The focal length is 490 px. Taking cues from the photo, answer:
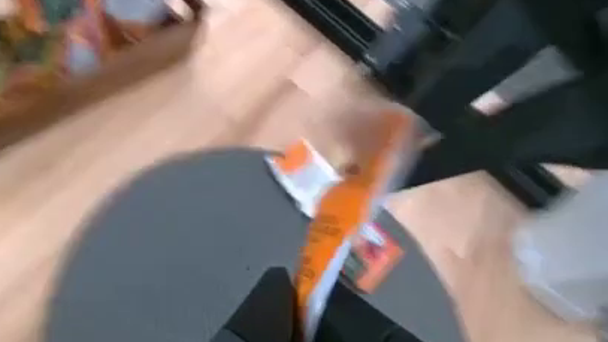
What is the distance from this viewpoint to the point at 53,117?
0.356 m

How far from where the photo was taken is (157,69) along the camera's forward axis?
446 mm

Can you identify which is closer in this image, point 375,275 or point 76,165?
point 76,165

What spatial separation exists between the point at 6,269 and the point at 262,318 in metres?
0.290

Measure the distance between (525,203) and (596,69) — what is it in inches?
22.71

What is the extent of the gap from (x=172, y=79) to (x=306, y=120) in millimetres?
149

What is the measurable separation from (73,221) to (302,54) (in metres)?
0.352

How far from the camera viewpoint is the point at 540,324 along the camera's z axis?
0.539 meters

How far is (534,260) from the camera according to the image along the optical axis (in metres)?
0.554

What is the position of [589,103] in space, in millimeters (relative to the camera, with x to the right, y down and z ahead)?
(66, -15, 121)

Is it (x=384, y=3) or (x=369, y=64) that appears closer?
(x=369, y=64)

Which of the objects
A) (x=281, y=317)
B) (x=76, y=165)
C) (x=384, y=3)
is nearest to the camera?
(x=281, y=317)

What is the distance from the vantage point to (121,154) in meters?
0.387

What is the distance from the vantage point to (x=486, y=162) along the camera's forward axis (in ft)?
0.422

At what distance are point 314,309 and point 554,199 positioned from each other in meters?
0.662

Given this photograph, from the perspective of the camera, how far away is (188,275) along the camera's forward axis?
356 millimetres

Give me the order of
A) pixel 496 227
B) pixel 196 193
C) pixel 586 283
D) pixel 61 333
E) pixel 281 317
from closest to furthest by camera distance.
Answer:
1. pixel 281 317
2. pixel 61 333
3. pixel 196 193
4. pixel 586 283
5. pixel 496 227

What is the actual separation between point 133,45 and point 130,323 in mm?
234

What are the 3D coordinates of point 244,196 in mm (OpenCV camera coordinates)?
(-54, 23, 425)

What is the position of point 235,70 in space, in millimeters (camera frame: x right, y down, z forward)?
(-74, -105, 514)

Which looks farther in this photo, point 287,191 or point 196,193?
point 287,191

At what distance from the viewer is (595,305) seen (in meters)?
0.538

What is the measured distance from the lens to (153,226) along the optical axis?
364mm
